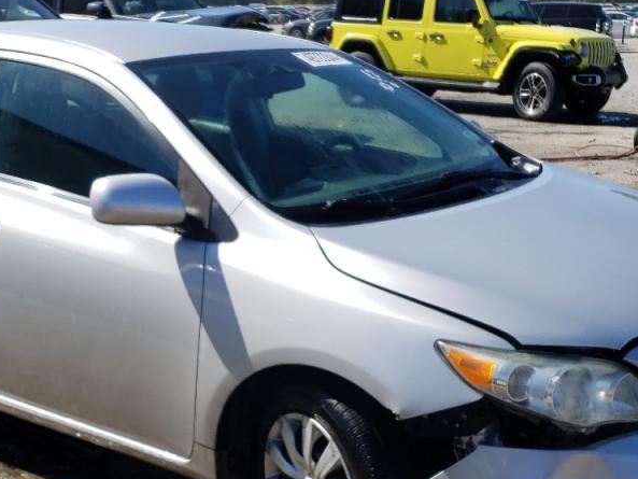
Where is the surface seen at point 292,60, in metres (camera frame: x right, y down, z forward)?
(-0.10, -0.66, 4.39)

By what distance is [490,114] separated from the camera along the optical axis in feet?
61.0

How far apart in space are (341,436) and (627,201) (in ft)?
4.94

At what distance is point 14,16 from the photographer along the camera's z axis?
37.2ft

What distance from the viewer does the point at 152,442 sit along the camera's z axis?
3.76m

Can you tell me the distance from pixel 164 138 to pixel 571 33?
48.0 ft

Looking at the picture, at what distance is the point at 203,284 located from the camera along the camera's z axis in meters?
3.53

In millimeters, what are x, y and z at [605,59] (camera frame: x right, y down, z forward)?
(4231, -2641, 17558)

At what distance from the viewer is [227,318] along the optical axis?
3.47 metres

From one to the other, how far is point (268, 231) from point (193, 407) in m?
0.60

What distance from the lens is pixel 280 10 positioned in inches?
2458

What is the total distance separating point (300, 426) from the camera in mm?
3400

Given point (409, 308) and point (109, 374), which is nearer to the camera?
point (409, 308)

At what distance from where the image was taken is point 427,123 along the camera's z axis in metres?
4.50

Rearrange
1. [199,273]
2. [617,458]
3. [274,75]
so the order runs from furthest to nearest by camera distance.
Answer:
[274,75] > [199,273] > [617,458]

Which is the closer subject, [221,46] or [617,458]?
[617,458]

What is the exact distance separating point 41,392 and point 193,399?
0.74 meters

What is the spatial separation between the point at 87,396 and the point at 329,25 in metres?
17.3

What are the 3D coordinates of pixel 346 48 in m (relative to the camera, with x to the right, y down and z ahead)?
(0.45, -3.06, 19.15)

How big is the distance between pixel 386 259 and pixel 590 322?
59 cm

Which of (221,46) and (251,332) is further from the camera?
(221,46)

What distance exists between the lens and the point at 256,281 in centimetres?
342

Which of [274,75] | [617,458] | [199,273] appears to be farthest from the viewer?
[274,75]
